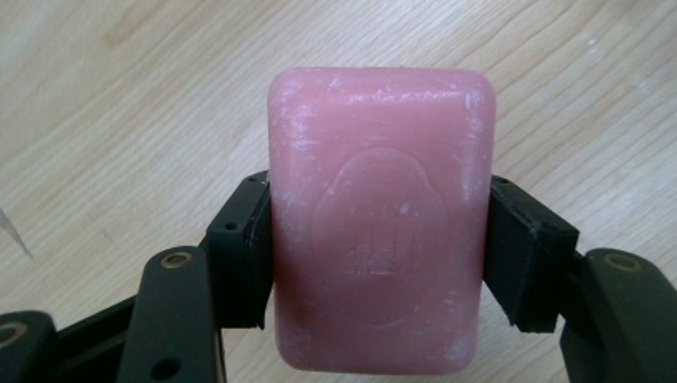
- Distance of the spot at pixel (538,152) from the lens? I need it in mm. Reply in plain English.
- The distance between the lens and the spot at pixel (538,152) is 133 mm.
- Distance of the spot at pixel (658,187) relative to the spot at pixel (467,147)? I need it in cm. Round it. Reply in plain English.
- The distance separating the spot at pixel (467,147) and the spot at pixel (658,187) is roughly 11 cm.
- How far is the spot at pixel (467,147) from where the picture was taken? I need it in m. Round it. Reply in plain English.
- From the lens, the spot at pixel (467,147) is about 0.07 m away.
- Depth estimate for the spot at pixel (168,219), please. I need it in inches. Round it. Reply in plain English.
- The range from the camera to the spot at pixel (168,219) is 6 in.
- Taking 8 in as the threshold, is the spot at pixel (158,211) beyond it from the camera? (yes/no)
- No.
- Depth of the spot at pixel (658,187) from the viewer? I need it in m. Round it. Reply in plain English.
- The z-distance from the camera to the spot at pixel (658,187) is 0.13 m.
